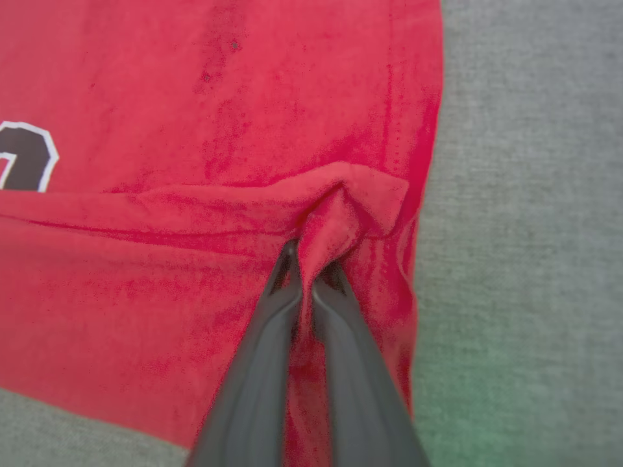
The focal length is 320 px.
### Depth to pixel (572, 293), please.
approx. 3.4 inches

### Depth to pixel (293, 312), please.
approx. 2.9 inches

### Depth to pixel (405, 214), please.
approx. 3.8 inches

### Depth to pixel (11, 315), please.
approx. 4.4 inches

